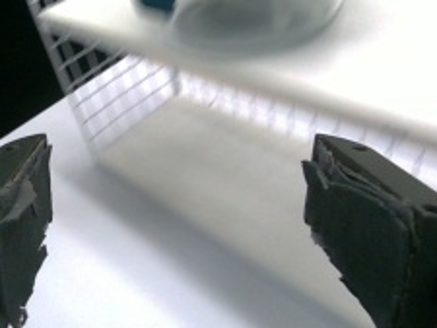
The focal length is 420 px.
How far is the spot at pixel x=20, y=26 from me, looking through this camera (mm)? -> Around 1080 mm.
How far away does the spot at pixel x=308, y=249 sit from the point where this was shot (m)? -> Depth: 0.386 m.
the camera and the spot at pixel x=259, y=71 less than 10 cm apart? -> No
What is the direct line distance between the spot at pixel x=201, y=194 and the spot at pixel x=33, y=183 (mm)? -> Estimated: 361 mm.
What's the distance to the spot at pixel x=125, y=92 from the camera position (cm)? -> Depth: 60.7 cm.
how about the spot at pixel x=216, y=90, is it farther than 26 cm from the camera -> Yes
